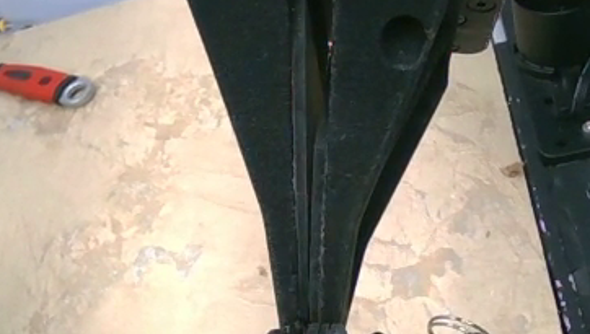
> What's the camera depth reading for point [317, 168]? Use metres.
0.13
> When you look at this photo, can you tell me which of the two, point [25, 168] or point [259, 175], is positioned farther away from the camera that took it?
point [25, 168]
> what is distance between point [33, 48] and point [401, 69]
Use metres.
0.72
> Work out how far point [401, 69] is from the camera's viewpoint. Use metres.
0.11
